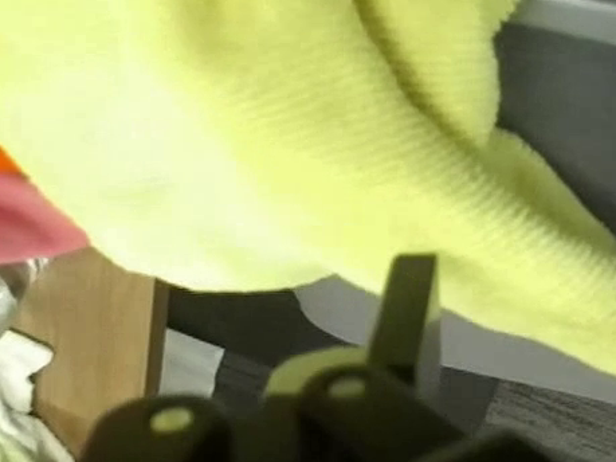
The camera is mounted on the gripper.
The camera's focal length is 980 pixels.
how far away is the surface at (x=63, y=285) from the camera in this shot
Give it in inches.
32.3
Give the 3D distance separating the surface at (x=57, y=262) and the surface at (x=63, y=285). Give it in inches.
0.8
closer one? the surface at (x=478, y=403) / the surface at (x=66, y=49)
surface at (x=66, y=49)
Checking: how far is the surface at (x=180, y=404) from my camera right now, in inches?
4.6
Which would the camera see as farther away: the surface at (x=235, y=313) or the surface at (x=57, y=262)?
surface at (x=235, y=313)
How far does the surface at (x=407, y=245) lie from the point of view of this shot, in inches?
6.8
